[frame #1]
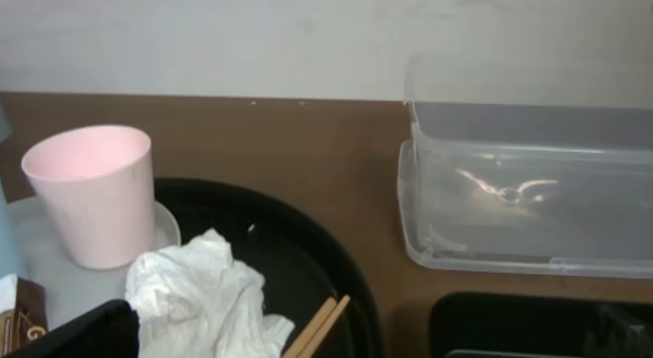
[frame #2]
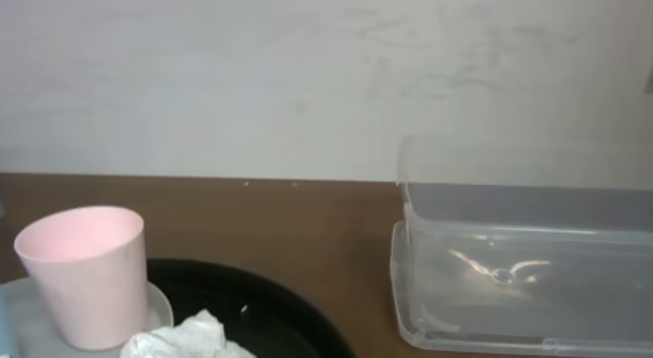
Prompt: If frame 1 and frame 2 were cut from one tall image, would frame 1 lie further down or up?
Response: Down

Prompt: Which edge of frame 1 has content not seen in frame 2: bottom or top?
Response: Bottom

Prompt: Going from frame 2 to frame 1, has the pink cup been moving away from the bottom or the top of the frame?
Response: The bottom

